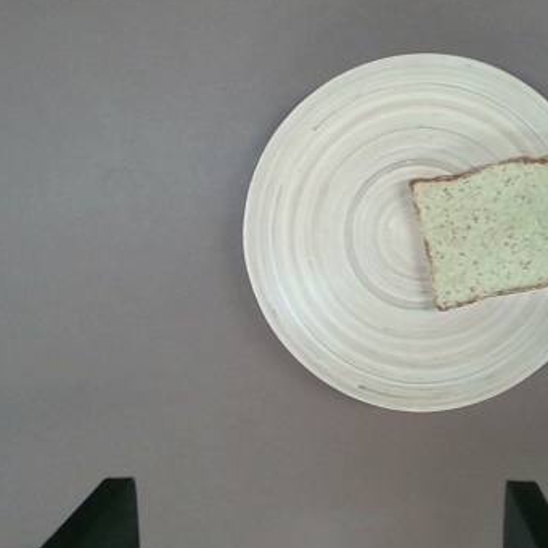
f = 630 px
distance, fingertips to the round beige wooden plate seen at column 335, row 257 = 404mm.
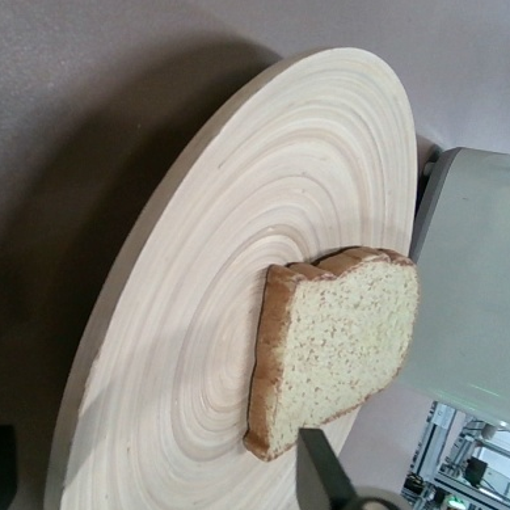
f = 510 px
distance, fingertips to the round beige wooden plate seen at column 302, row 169 = 149mm.
